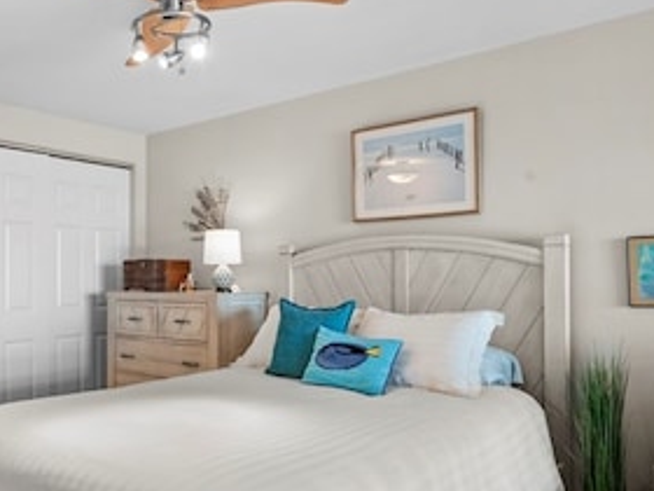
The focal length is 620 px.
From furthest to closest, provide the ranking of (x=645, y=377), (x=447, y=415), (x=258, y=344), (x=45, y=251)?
(x=45, y=251)
(x=258, y=344)
(x=645, y=377)
(x=447, y=415)

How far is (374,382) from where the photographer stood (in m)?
2.65

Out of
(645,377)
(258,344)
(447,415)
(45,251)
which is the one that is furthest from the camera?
(45,251)

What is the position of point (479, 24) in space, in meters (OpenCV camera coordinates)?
(0.66, -0.99, 3.03)

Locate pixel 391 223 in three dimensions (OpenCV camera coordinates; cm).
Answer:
(33, -11, 362)

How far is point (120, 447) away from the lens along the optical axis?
166cm

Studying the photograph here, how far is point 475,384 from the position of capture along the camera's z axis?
8.80ft

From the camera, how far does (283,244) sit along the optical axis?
400 cm

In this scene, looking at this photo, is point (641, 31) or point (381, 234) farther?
point (381, 234)

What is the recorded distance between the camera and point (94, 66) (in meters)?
3.25

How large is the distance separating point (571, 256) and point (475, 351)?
708 mm

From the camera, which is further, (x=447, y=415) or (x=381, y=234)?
(x=381, y=234)

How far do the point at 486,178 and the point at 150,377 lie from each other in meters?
2.29

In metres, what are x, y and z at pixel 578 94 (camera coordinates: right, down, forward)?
(1.12, -0.68, 3.11)

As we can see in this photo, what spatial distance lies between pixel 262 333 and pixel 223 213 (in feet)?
3.92

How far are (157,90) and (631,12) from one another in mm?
2453

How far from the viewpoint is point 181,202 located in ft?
15.1

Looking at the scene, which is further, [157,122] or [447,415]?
[157,122]

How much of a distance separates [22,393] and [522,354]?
3095 mm

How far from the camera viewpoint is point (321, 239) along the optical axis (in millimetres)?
3876

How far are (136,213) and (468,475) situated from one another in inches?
138

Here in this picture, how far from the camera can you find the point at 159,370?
3.75 m

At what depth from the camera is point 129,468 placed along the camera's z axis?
1499 millimetres
